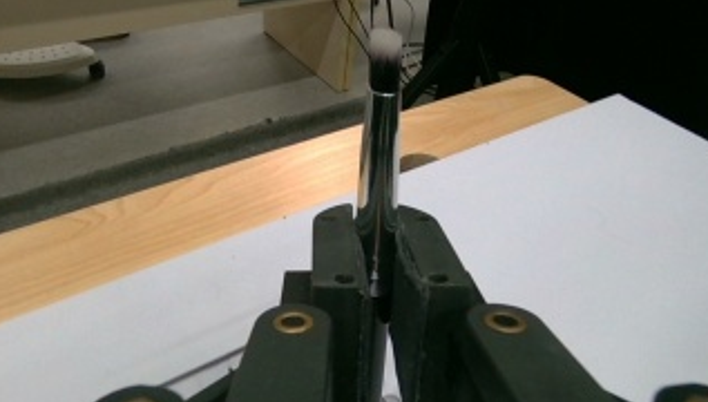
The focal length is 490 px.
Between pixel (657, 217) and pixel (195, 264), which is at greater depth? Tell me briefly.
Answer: That would be pixel (657, 217).
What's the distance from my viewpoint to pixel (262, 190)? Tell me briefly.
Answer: The depth is 14.9 in.
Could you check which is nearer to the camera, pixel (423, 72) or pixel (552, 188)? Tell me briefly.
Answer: Going with pixel (552, 188).
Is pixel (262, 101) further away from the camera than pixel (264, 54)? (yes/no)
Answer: No.
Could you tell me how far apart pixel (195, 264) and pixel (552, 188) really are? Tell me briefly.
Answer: Roughly 10.9 in in a straight line.
